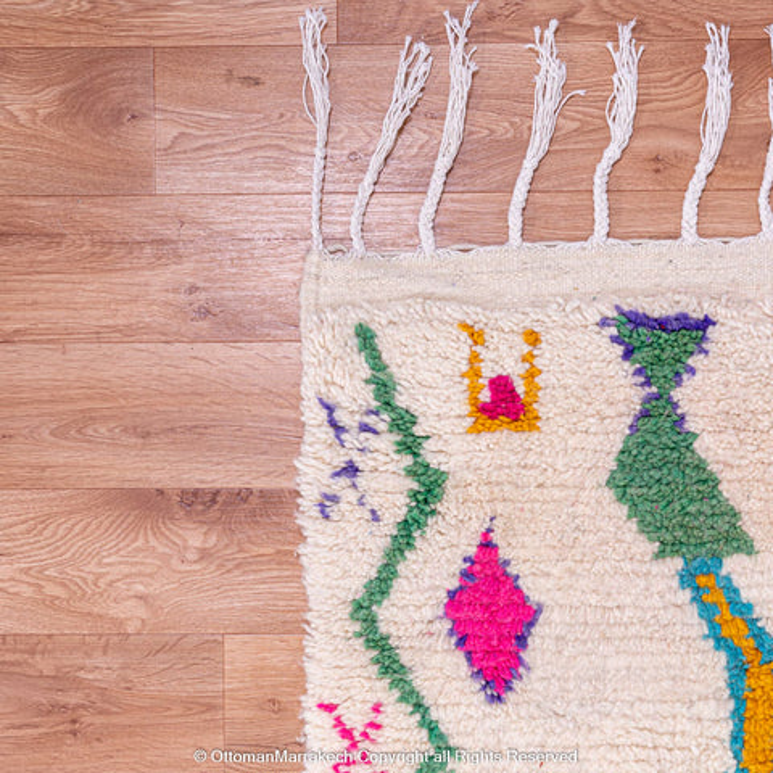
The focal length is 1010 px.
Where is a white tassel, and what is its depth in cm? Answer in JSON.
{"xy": [322, 105], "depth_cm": 65.6}
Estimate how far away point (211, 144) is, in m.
0.666
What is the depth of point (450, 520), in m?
0.646
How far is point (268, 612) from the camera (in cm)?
66.0
